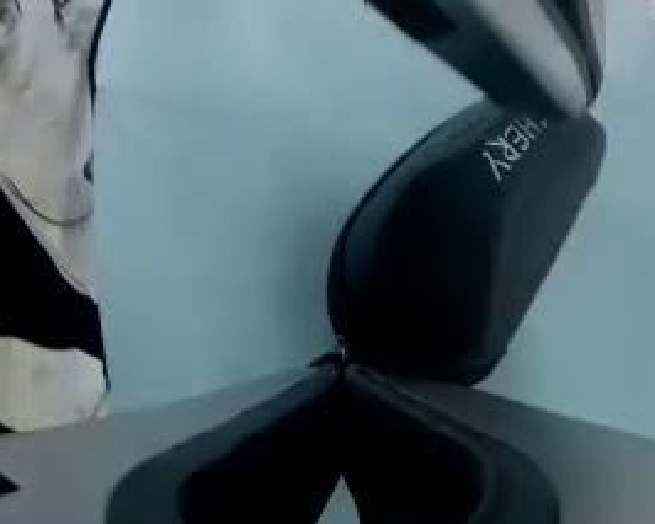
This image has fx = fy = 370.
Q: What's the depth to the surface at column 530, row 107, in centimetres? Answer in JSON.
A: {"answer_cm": 9}
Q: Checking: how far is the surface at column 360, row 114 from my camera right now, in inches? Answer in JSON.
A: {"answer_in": 8}
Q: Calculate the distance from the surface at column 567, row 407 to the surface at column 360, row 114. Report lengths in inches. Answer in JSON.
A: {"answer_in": 7}
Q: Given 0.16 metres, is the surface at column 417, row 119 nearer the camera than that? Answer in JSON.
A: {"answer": false}
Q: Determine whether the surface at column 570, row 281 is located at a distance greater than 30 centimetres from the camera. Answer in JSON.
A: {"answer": false}
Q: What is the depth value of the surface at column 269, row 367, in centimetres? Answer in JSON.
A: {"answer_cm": 13}
